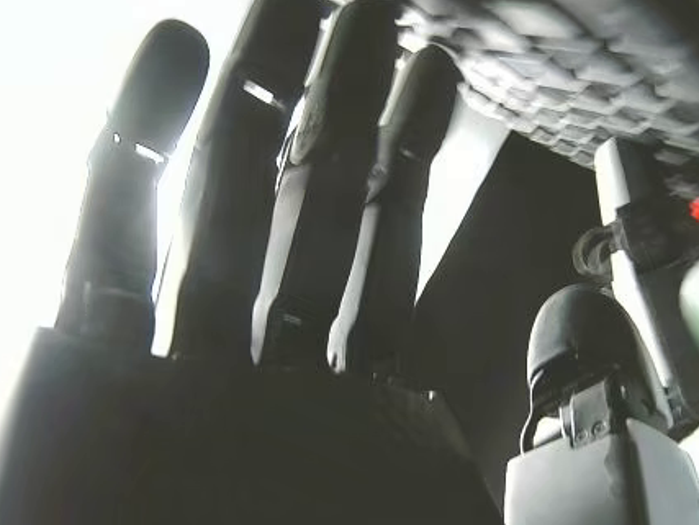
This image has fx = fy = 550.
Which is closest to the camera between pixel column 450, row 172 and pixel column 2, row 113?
Pixel column 2, row 113
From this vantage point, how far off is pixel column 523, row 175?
About 55.6 centimeters
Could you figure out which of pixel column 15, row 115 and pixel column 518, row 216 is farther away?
Pixel column 518, row 216
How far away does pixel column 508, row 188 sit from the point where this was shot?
About 55.5 centimeters
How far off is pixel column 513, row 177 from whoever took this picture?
About 55.2 centimeters
